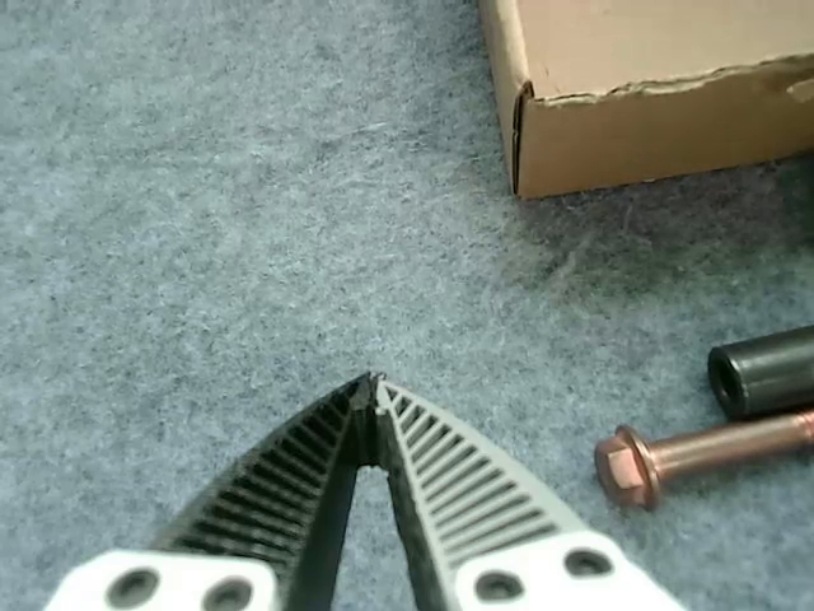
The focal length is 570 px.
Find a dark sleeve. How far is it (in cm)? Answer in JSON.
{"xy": [765, 369], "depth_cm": 13.5}
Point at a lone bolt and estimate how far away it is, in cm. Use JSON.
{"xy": [692, 456], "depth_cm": 13.6}
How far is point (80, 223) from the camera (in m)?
0.206
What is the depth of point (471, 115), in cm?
19.0
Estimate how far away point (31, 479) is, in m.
0.178
